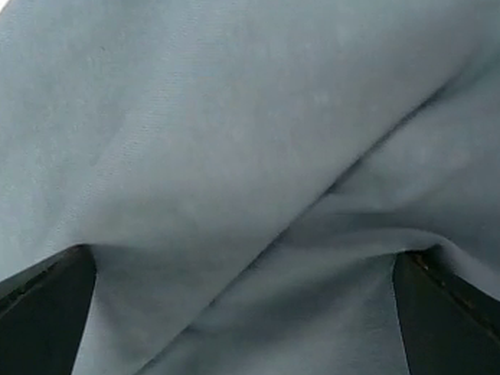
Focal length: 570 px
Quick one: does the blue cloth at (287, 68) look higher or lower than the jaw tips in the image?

Higher

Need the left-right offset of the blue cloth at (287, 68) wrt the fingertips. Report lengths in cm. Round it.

Right: 1 cm

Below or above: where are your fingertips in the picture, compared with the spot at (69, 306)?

Above

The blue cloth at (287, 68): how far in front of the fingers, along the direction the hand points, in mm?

24 mm

